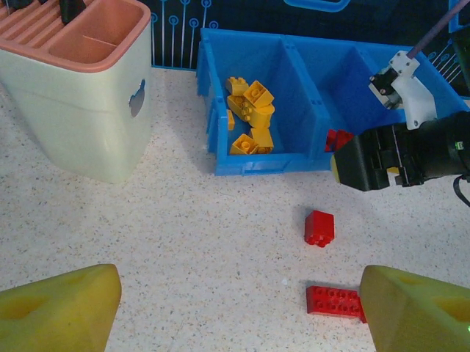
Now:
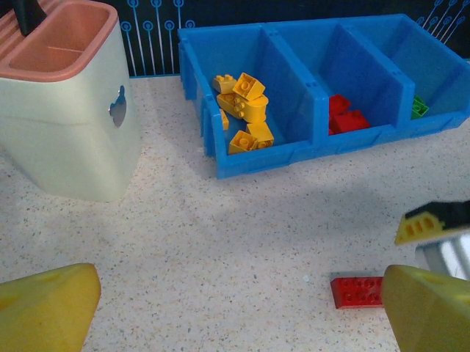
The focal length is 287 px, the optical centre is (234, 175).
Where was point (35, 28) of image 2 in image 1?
[75, 18]
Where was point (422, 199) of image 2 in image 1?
[403, 225]
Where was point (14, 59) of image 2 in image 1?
[53, 45]
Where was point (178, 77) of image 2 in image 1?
[194, 73]
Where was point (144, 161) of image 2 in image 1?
[151, 150]
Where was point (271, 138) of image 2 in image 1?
[271, 145]
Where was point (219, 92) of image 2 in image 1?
[230, 93]
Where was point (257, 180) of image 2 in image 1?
[254, 184]
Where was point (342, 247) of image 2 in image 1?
[322, 258]
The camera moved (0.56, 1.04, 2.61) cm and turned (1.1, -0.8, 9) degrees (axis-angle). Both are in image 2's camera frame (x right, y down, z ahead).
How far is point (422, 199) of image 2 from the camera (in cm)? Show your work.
Same point in image 1: (403, 225)
Lens distortion: small
Corrected for the turn = (403, 225) rotated by (-1.1, 0.8, -9) degrees = (415, 203)
Disparity in x = 415 - 422 = -7 px, too small to triangulate
Depth by eye: about 44.1 cm
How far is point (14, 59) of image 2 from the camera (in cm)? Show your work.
Same point in image 1: (53, 45)
Lens distortion: small
Corrected for the turn = (53, 45) rotated by (-1.1, 0.8, -9) degrees = (43, 82)
Disparity in x = 43 - 14 = 29 px
Pixels from centre = 43 - 234 = -191 px
Depth = (focal length * move right - pixels from centre * move ahead) / disparity = (287 * 0.56 - (-191) * 2.61) / 29 = (160.72 - (-498.51)) / 29 = 659.23 / 29 = 22.7 cm
